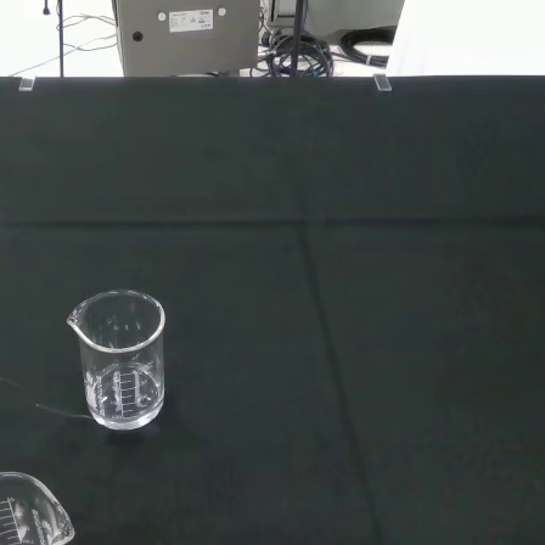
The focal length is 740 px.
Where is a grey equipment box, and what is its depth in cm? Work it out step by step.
Pixel: (184, 17)
Edge pixels: (116, 18), (258, 18)
Size in pixels = 258 − 116 = 142 px
Physical size ≈ 39.2 cm
Depth = focal length × physical size / size in pixels = 740 × 39.2 / 142 = 204.3 cm
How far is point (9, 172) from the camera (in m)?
0.87
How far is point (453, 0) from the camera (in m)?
1.65
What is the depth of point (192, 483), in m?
0.56
